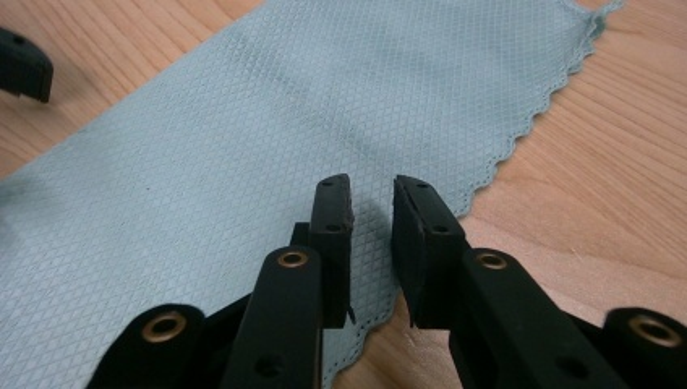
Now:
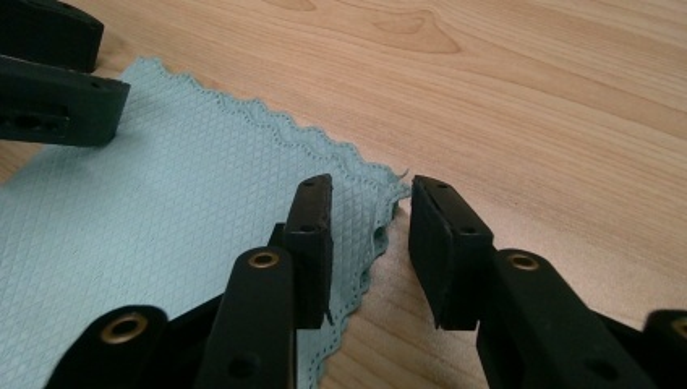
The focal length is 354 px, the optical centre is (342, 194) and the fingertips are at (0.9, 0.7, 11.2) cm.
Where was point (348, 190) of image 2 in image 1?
[575, 10]
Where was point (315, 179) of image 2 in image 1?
out of view
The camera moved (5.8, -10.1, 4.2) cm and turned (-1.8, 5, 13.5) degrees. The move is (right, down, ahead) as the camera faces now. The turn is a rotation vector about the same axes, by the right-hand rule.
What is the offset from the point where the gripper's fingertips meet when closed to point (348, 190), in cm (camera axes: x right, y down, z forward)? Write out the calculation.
Same point in image 1: (575, 10)
Lens distortion: small
Corrected for the turn = (575, 10) rotated by (1.8, -5, -13.5) degrees = (489, -40)
Shift in y = -40 − 190 = -230 px
Pixels from centre = -40 − 194 = -234 px
Depth = (focal length × move down − pixels from centre × move ahead) / shift = (354 × (-10.1) − (-234) × 4.2) / (-230) = (-3575.4 − (-982.8)) / (-230) = -2592.6 / (-230) = 11.3 cm
Right of the camera = (x − centre x) × depth / focal length = (348 − 342) × 11.3 / 354 = 0.2 cm
Down from the camera = (y − centre y) × depth / focal length = (190 − 194) × 11.3 / 354 = -0.1 cm
From the fingertips = (right, down, depth) − fingertips = (0.2, -0.1, 11.3) − (0.9, 0.7, 11.2) = (-0.7, -0.8, 0.1) cm
Between the fingers? yes
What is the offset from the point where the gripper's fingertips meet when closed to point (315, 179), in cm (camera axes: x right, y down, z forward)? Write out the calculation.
Same point in image 1: out of view, so can't triangulate
Depth by eye ≈ 9.3 cm
Right of the camera = (x − centre x) × depth / focal length = (315 − 342) × 9.3 / 354 = -0.7 cm
Down from the camera = (y − centre y) × depth / focal length = (179 − 194) × 9.3 / 354 = -0.4 cm
From the fingertips = (right, down, depth) − fingertips = (-0.7, -0.4, 9.3) − (0.9, 0.7, 11.2) = (-1.6, -1.1, -1.9) cm
Between the fingers? maybe
